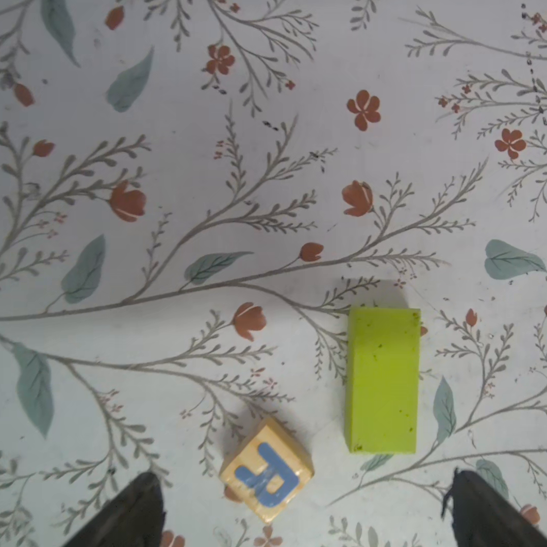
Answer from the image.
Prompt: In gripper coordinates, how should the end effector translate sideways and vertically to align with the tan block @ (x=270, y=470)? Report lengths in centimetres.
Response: Left by 1.6 centimetres / down by 4.3 centimetres

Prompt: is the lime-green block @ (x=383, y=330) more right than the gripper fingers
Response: Yes

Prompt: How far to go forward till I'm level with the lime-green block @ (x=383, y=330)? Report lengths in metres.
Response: 0.068 metres

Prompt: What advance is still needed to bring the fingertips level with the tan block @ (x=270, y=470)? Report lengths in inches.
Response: 1.6 inches

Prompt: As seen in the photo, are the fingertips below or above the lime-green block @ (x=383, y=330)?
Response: Below

